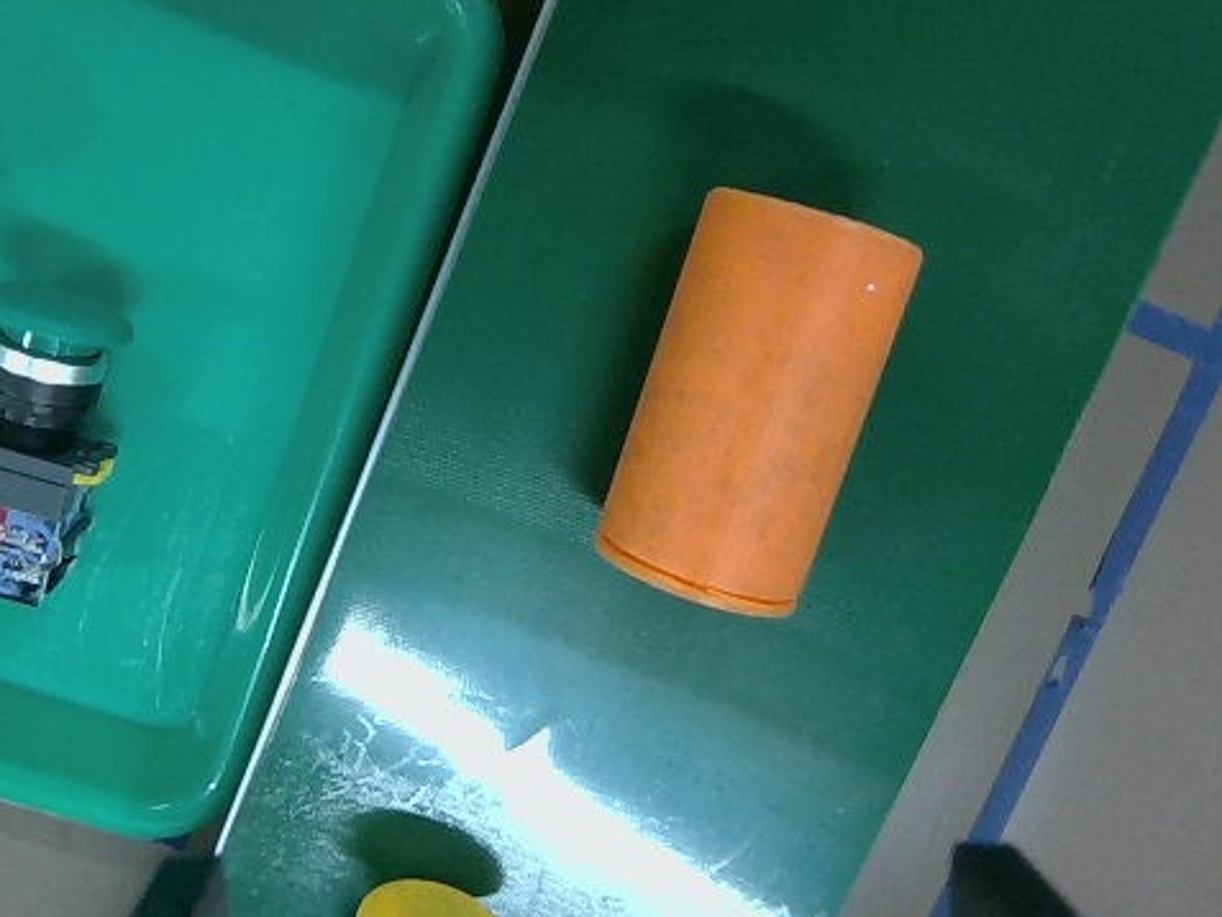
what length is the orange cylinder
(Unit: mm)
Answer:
81
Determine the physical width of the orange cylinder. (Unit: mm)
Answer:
44
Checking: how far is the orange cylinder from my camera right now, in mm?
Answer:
233
